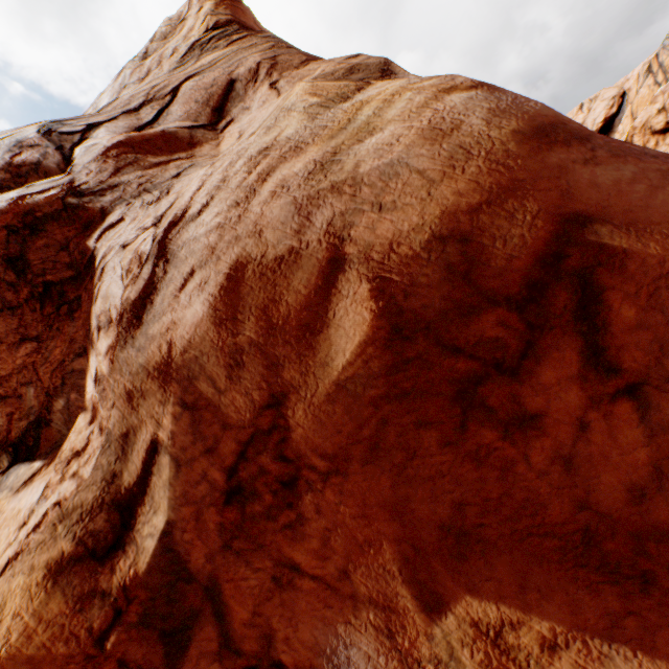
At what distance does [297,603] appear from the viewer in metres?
3.86

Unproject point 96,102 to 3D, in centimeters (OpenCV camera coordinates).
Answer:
(-984, -958, 1384)

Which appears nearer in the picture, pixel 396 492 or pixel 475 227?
pixel 475 227

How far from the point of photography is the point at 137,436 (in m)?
4.84

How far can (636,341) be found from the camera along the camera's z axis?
291 centimetres

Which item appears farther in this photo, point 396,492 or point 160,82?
point 160,82

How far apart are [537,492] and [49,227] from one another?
30.2 ft

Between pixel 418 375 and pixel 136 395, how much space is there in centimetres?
405

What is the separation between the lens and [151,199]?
6.57 metres

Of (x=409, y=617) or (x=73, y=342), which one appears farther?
(x=73, y=342)

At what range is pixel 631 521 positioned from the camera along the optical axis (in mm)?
3041

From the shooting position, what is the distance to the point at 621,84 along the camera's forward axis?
201 feet

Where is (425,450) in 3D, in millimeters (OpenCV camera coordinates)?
(929, 1173, 3396)

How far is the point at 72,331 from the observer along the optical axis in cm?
633

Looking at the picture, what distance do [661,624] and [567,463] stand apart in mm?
1476

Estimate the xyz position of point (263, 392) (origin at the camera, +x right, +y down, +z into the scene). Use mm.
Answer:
(-843, 693, 3994)

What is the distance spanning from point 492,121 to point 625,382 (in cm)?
286

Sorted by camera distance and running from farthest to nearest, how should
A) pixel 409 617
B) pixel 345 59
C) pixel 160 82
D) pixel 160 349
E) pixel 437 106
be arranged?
pixel 160 82 > pixel 345 59 > pixel 160 349 > pixel 437 106 > pixel 409 617

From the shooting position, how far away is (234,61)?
31.7ft

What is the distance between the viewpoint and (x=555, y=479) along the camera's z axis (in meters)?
3.14

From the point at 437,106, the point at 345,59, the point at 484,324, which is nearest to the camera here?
the point at 484,324

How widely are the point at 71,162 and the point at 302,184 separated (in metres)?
7.95

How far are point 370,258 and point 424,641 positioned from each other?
13.0ft
